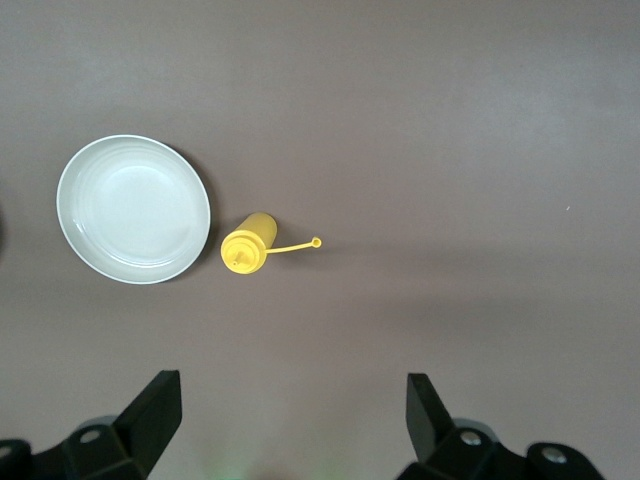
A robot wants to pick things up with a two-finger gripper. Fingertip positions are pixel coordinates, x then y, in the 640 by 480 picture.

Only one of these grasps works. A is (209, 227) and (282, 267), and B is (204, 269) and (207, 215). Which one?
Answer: A

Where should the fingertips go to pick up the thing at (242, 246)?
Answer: [[235, 279], [255, 219]]

